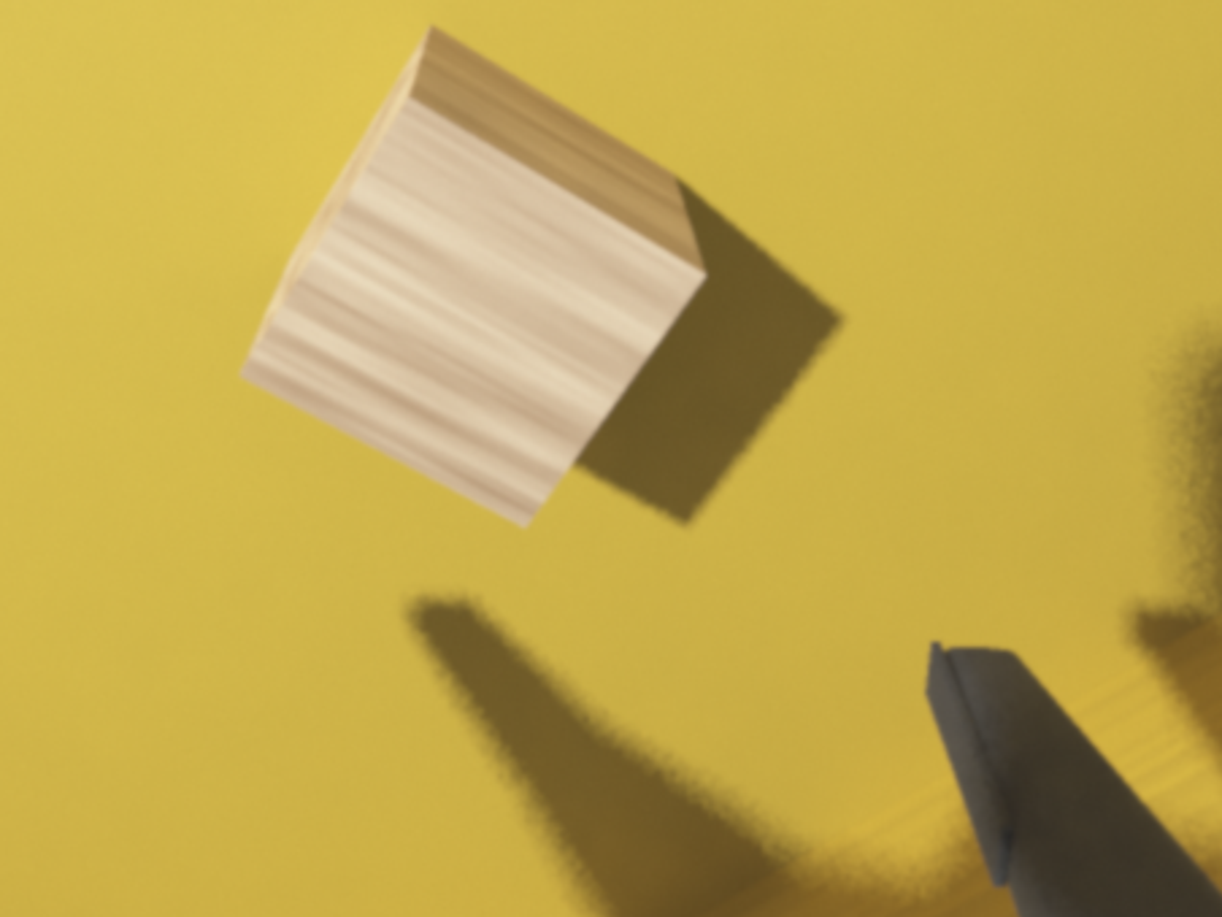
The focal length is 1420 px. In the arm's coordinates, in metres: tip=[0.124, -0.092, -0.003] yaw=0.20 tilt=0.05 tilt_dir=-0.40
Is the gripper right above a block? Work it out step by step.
Block: pixel (479, 282)
Going straight down, the gripper lands at: (459, 463)
Error right in the picture ≈ 0.001 m
Error up in the picture ≈ 0.017 m
Picture right, in the arm's axes = (cos(yaw), sin(yaw)) = (cos(0.20), sin(0.20)) = (0.980, 0.199)
Picture up, in the arm's axes = (-sin(yaw), cos(yaw)) = (-0.199, 0.980)
Move = error right × picture right + error up × picture up = 0.001 × (0.980, 0.199) + 0.017 × (-0.199, 0.980) = (-0.002, 0.017) m
New position = tip + move = (0.124, -0.092) + (-0.002, 0.017) = (0.122, -0.075) m
Distance to move = √((-0.002)² + 0.017²) = 0.017 m
Lined up (within 0.02 m)? 0.017 < 0.02, so yes
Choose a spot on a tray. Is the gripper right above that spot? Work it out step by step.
Tray: pixel (904, 393)
Going straight down, the gripper lands at: (459, 463)
Error right in the picture ≈ 0.047 m
Error up in the picture ≈ -0.008 m, after correcting for the viewing angle (in raw pixels, the point is above the landing spot)
Picture right, in the arm's axes = (cos(yaw), sin(yaw)) = (cos(0.20), sin(0.20)) = (0.980, 0.199)
Picture up, in the arm's axes = (-sin(yaw), cos(yaw)) = (-0.199, 0.980)
Move = error right × picture right + error up × picture up = 0.047 × (0.980, 0.199) + (-0.008) × (-0.199, 0.980) = (0.048, 0.002) m
New position = tip + move = (0.124, -0.092) + (0.048, 0.002) = (0.172, -0.090) m
Distance to move = √(0.048² + 0.002²) = 0.048 m
Lined up (within 0.02 m)? 0.048 ≥ 0.02, so no
